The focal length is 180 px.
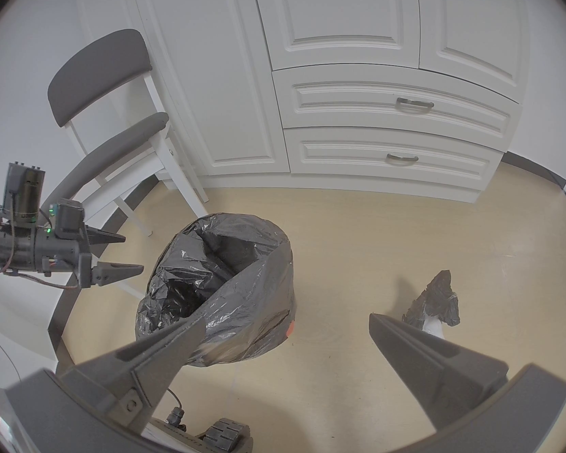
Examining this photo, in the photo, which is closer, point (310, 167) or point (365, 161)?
point (365, 161)

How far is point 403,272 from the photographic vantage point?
0.429 m

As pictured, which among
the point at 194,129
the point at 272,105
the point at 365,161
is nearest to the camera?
the point at 272,105

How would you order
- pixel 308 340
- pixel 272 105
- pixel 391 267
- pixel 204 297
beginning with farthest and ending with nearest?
pixel 272 105 > pixel 391 267 > pixel 308 340 > pixel 204 297

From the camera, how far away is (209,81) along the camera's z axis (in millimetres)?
452

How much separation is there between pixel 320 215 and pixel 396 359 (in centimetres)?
57.4

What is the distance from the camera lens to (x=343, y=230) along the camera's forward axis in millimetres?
561

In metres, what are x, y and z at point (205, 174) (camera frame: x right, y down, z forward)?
(-0.372, -0.250, 0.792)

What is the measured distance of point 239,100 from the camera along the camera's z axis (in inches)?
19.39

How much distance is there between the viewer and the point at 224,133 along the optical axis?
23.76 inches

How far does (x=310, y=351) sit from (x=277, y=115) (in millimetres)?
667

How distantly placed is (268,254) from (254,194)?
548 mm

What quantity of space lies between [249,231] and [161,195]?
3.204 ft

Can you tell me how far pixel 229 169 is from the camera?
28.89 inches

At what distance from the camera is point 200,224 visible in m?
0.329

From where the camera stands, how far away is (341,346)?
13.68 inches

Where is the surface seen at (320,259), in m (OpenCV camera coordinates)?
(0.112, 0.096, 0.509)

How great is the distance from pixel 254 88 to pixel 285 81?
98mm

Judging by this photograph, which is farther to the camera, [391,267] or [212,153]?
[212,153]

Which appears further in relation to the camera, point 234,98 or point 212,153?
point 212,153

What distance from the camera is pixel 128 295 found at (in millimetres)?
526

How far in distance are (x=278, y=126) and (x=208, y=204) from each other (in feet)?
1.546

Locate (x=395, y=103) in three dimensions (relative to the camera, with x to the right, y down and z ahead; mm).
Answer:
(311, -343, 380)
